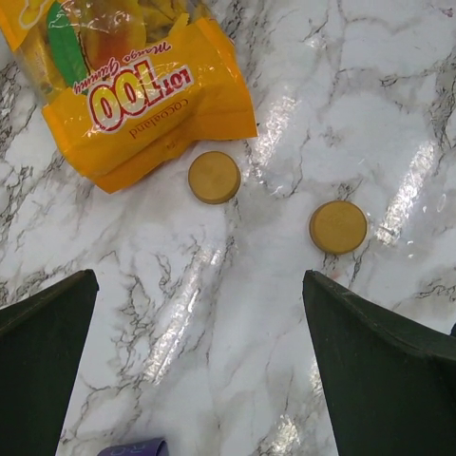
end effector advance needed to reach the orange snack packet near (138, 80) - 5.5 inches
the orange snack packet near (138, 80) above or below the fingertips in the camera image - above
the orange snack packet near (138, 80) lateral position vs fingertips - 1.6 inches left
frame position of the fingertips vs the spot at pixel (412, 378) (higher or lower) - higher
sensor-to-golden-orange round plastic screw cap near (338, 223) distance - 10.7 inches
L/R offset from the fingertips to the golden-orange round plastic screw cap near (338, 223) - 3.8 inches right
